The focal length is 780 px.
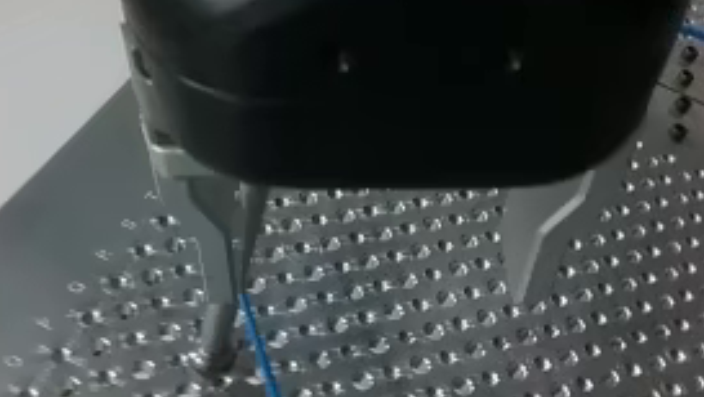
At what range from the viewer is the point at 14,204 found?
0.336 meters

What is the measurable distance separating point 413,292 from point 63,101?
0.197 meters

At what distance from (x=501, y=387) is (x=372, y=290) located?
0.232 ft

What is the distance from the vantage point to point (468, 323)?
0.358 metres

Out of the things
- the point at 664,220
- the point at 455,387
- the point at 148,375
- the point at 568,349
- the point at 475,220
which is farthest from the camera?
the point at 664,220

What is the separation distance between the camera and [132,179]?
363mm

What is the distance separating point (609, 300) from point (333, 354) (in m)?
0.147

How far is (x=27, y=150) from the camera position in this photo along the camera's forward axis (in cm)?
36.2

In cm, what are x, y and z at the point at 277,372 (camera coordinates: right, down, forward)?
(-3.1, 7.1, 31.5)

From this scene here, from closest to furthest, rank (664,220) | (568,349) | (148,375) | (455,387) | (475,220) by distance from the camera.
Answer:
(148,375) < (455,387) < (568,349) < (475,220) < (664,220)

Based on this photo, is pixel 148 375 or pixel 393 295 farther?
pixel 393 295

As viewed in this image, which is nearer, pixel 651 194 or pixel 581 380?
pixel 581 380

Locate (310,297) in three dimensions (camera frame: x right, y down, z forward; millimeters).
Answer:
(-18, 44, 343)

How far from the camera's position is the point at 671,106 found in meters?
0.509

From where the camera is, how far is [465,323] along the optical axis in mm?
358

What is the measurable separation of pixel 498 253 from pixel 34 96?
242 millimetres

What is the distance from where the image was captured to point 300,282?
1.140 feet

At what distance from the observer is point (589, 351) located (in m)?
0.368

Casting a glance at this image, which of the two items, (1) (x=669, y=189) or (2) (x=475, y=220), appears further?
(1) (x=669, y=189)

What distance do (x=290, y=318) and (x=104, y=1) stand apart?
0.763 feet

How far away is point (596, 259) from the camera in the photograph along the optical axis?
1.326 ft

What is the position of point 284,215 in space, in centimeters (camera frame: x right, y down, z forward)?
(-3.2, 0.8, 37.1)

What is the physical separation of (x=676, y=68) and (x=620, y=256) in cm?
19.0
